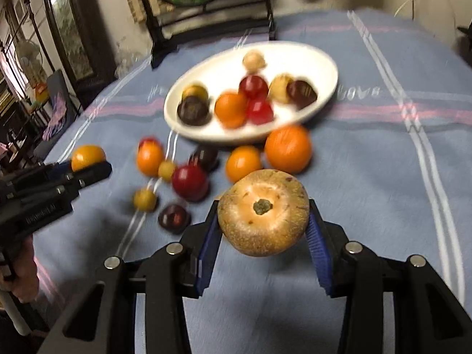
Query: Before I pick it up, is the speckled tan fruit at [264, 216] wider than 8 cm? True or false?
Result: false
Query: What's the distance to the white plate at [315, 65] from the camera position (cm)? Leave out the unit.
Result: 32.6
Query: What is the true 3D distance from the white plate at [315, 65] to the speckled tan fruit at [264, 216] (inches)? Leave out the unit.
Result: 11.5
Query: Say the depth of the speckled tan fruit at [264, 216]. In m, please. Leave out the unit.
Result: 0.098
